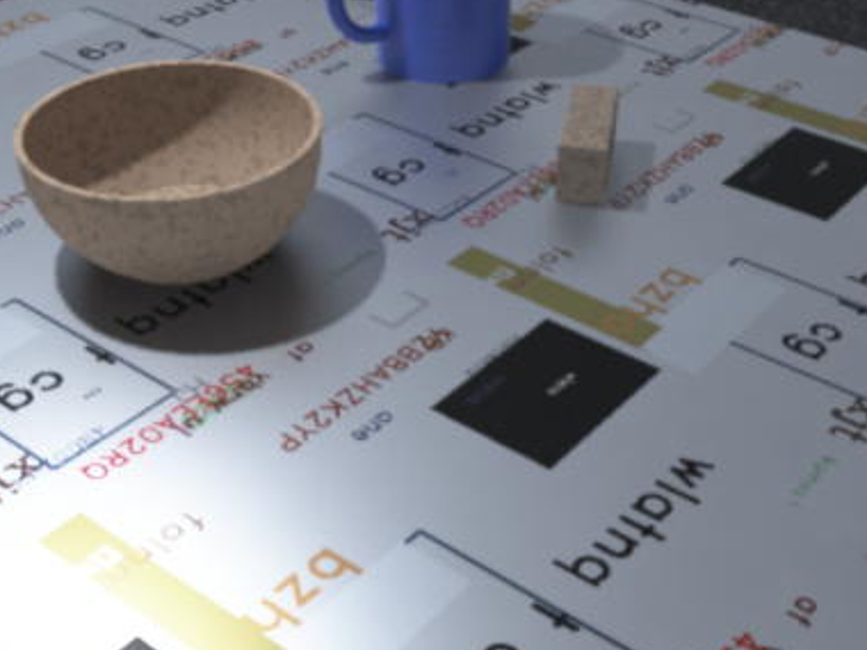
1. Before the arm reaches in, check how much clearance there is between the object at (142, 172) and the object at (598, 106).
115 mm
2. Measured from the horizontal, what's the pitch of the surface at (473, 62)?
90°
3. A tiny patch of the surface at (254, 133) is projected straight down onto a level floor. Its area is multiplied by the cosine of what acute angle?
67°
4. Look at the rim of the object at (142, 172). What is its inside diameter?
127 mm
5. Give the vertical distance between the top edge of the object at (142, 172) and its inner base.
54 mm
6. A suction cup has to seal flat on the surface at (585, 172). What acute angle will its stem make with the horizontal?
0°
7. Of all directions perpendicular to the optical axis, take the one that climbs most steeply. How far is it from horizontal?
55°
